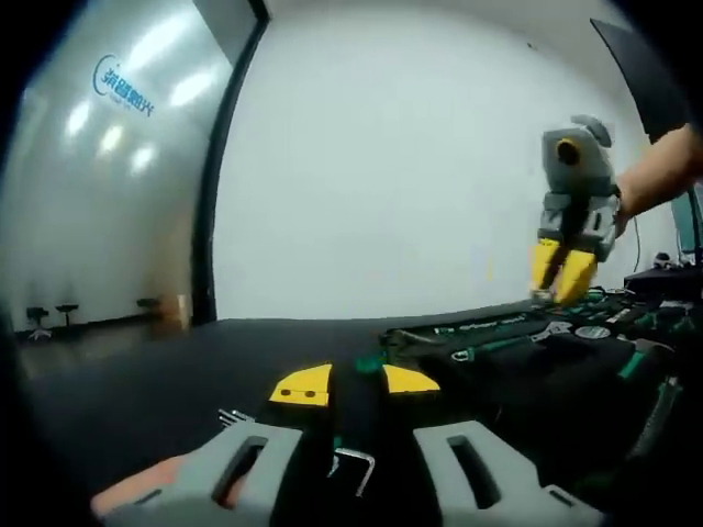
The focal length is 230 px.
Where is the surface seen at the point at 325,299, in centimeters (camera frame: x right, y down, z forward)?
(-8.4, 9.8, 62.7)

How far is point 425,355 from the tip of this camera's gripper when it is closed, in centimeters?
12.2

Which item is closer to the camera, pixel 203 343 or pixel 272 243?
pixel 203 343

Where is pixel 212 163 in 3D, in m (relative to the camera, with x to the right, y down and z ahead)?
(-0.480, -0.335, 0.616)

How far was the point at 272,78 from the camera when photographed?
65.9 cm

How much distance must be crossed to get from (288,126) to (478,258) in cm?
73.1

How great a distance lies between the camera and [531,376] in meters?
0.126

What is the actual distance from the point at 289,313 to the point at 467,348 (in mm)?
512

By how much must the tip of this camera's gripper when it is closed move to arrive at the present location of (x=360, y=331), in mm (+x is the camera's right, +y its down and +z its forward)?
(12, 89, 341)

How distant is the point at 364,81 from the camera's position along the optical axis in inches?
25.65

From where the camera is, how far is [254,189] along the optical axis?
63.8 centimetres

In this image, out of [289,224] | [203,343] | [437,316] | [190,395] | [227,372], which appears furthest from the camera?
[289,224]

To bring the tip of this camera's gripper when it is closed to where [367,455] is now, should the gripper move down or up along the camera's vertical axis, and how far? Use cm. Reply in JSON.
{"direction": "down", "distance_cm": 7.1}

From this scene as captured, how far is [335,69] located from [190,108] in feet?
1.779

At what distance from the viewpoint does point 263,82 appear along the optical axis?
65.9 cm

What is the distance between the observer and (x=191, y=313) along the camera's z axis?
0.565 meters

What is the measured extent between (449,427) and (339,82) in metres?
0.926

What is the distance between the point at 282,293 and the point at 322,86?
728mm

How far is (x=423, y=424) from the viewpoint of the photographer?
6.2 centimetres

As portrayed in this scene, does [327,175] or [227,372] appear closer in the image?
[227,372]

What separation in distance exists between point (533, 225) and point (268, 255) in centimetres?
87.0

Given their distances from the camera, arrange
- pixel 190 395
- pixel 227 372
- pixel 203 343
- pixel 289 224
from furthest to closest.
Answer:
1. pixel 289 224
2. pixel 203 343
3. pixel 227 372
4. pixel 190 395

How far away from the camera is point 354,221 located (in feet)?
2.076

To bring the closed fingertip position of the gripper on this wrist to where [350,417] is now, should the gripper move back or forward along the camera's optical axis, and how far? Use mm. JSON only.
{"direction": "forward", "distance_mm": 35}

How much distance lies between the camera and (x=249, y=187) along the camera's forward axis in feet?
2.095

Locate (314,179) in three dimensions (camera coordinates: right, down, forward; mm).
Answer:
(-121, -243, 638)

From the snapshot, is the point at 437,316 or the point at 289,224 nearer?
the point at 437,316
